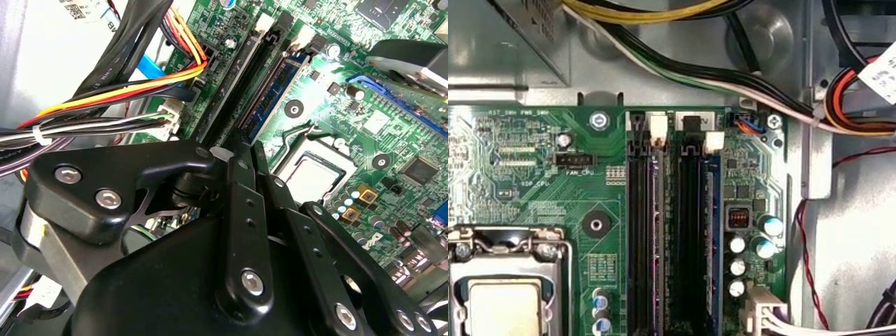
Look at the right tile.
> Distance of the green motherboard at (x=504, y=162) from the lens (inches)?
6.9 inches
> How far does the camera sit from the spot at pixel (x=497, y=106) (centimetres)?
17.5 centimetres
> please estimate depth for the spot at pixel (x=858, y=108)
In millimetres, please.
157 millimetres
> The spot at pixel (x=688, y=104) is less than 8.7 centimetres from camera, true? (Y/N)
N
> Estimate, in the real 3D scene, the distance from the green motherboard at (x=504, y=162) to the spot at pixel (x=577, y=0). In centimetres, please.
7.1 centimetres
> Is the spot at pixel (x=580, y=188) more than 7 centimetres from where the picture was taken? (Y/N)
Y
